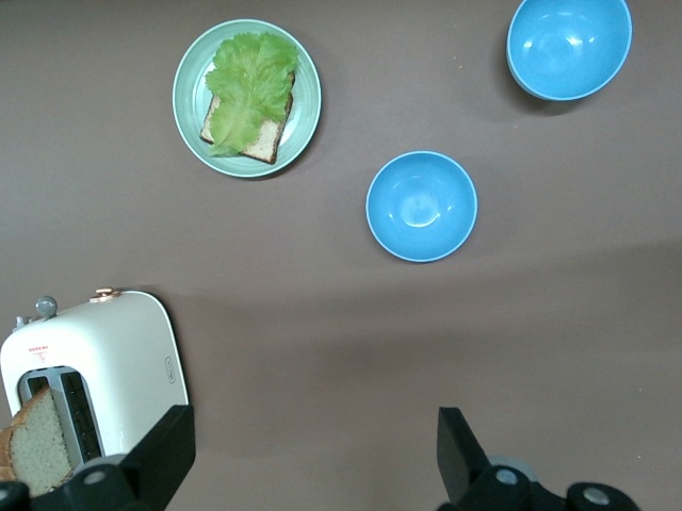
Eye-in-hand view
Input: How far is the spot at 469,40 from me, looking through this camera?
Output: 20.5 inches.
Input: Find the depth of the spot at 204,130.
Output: 21.4 inches.
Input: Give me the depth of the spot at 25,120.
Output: 23.2 inches.
